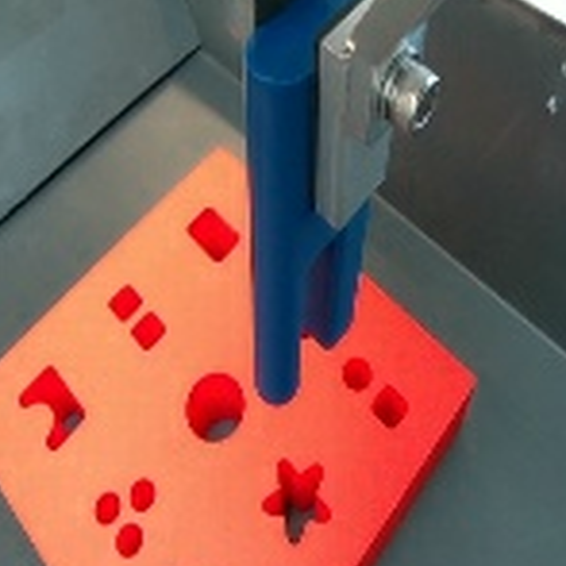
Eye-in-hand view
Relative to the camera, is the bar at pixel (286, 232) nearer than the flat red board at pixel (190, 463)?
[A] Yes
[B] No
[A] Yes
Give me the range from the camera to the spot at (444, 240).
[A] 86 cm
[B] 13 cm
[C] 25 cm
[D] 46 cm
[D] 46 cm
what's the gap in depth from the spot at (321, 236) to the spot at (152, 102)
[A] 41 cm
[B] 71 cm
[A] 41 cm
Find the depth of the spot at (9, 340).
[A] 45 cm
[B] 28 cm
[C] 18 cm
[A] 45 cm
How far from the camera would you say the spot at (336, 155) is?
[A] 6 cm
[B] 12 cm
[B] 12 cm
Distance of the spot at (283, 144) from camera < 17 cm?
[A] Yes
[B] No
[A] Yes
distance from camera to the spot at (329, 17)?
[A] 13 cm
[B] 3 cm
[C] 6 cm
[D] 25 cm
[A] 13 cm
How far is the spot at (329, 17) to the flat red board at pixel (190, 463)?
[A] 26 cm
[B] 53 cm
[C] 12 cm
[A] 26 cm
